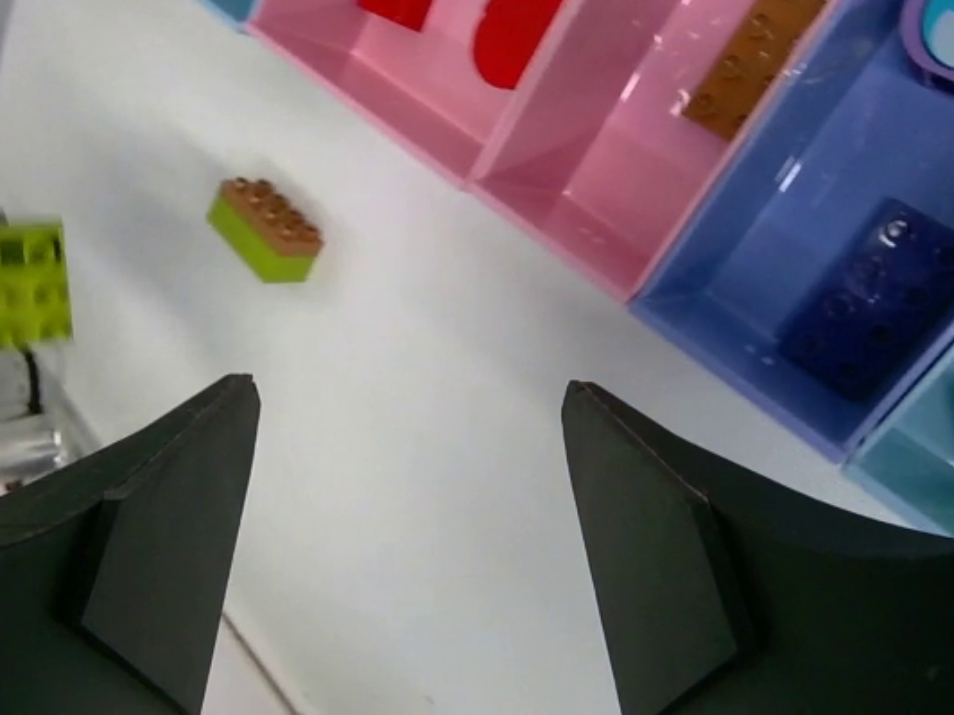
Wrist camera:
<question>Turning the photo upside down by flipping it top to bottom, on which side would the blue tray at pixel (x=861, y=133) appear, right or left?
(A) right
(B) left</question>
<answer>A</answer>
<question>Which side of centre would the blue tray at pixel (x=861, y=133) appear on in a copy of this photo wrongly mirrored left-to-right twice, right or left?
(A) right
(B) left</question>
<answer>A</answer>
